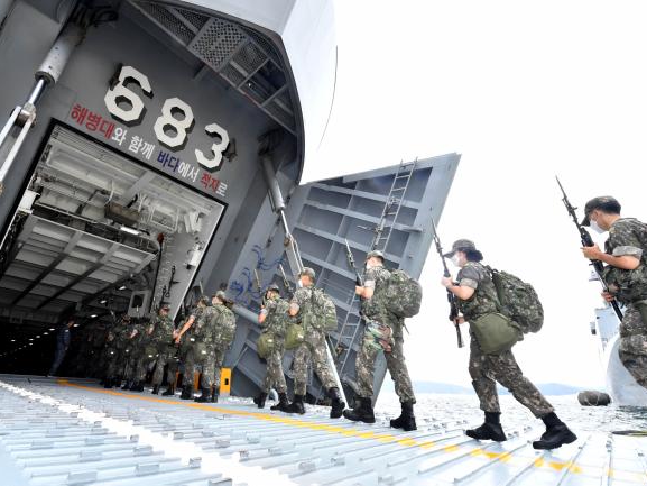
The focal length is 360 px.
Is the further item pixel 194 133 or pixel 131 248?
pixel 131 248

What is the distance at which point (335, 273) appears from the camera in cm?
672

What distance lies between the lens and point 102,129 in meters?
5.33

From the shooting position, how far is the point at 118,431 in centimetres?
195

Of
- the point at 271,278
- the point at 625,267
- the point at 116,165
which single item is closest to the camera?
the point at 625,267

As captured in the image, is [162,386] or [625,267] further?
[162,386]

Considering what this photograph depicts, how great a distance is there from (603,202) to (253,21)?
3.79 meters

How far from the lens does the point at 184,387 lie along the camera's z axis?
538 cm

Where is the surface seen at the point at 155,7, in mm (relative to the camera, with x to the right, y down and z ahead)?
(-2255, -3150, 4744)

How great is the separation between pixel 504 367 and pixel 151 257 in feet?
25.2

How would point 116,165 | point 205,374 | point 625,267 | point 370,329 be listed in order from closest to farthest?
1. point 625,267
2. point 370,329
3. point 205,374
4. point 116,165

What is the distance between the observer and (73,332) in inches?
507

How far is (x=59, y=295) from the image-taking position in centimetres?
1014

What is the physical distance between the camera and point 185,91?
6.04 m

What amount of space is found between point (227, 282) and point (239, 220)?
1.28m

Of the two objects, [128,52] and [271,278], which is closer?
[128,52]

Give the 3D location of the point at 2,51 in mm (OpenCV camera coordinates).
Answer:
(-4067, -2430, 4406)

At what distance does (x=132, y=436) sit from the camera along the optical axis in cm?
183

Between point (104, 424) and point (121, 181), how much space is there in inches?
218

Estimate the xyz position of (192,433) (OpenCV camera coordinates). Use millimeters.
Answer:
(-753, 1091, 2040)

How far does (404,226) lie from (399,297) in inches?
105

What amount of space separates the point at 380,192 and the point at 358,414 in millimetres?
4266

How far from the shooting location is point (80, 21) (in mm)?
4777
